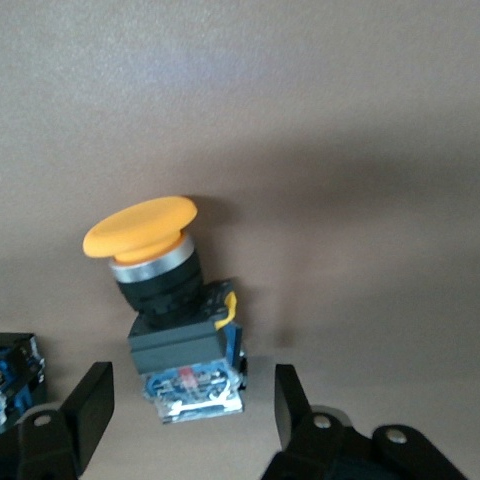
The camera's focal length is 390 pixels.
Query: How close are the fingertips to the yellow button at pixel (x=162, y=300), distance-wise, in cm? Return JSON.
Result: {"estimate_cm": 5.4}
